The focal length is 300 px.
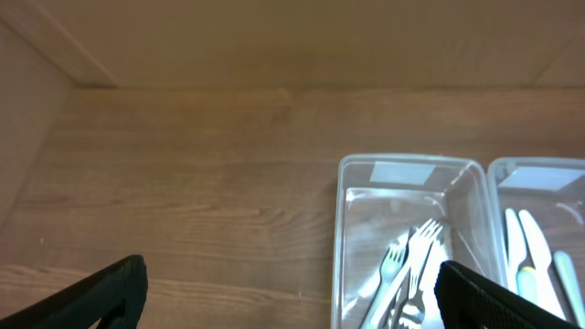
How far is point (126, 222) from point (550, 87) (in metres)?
0.78

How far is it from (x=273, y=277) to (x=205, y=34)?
39.9cm

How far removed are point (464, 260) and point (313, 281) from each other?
0.22m

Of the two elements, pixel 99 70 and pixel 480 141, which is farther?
pixel 99 70

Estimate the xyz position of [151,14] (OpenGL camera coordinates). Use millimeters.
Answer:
(-218, 232, -452)

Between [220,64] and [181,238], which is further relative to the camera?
[220,64]

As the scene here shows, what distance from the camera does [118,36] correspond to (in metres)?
0.50

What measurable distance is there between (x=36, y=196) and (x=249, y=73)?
1.513 feet

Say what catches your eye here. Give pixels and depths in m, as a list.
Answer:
- raised wooden wall [273, 41]: 0.482 m

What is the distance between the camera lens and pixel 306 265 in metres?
0.45

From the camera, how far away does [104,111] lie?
616mm

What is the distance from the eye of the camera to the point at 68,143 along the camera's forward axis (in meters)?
0.59

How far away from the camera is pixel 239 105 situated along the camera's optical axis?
0.58 m

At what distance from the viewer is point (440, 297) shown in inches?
3.70

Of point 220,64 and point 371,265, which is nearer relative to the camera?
point 371,265

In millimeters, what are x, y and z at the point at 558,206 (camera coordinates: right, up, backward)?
(399, -63, -442)

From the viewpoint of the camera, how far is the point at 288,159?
1.719 ft

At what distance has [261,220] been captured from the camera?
48.2cm
